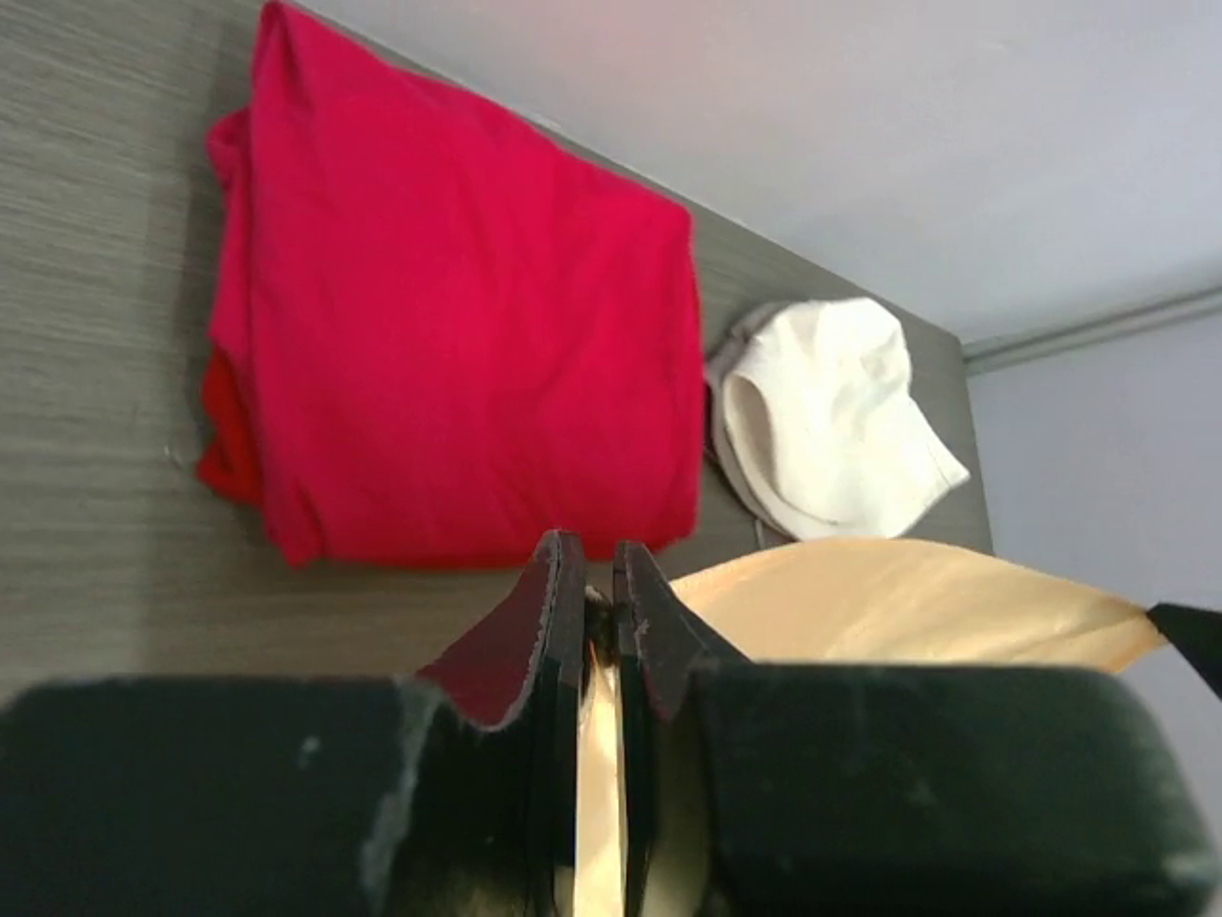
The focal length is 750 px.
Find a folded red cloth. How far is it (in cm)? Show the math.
Position in the image: (461, 308)
Edges: (448, 566), (459, 88)
Span in the image = sqrt((459 - 448)**2 + (566 - 88)**2) = 478 px
Real span ~ 22.3 cm
Depth = focal length * real span / span in the image = 750 * 22.3 / 478 = 35.0 cm
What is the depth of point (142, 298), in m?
0.28
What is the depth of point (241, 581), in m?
0.29
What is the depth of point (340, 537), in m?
0.28
